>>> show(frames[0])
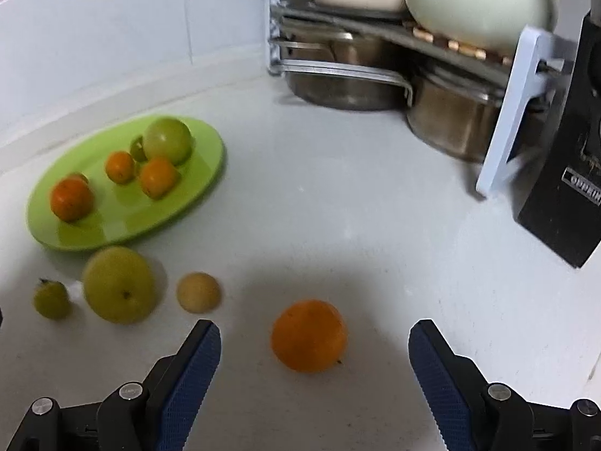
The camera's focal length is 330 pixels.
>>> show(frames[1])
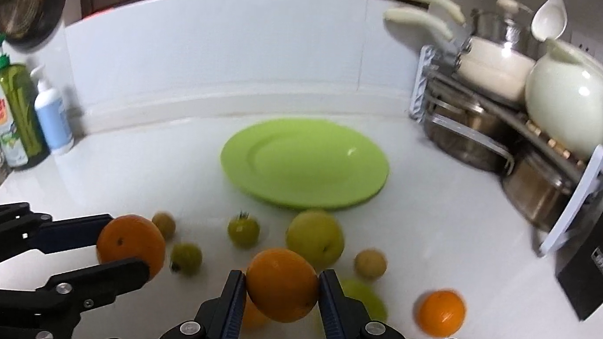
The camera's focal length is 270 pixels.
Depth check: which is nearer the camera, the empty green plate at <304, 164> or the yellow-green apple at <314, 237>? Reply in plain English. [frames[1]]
Pretty sure it's the yellow-green apple.

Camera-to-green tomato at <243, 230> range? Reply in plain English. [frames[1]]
242 millimeters from the camera.

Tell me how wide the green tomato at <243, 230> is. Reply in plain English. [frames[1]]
Around 31 millimeters across.

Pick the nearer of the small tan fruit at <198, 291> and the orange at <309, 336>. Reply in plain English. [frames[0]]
The orange, it seems.

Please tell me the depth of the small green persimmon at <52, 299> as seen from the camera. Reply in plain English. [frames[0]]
It's about 178 millimeters away.

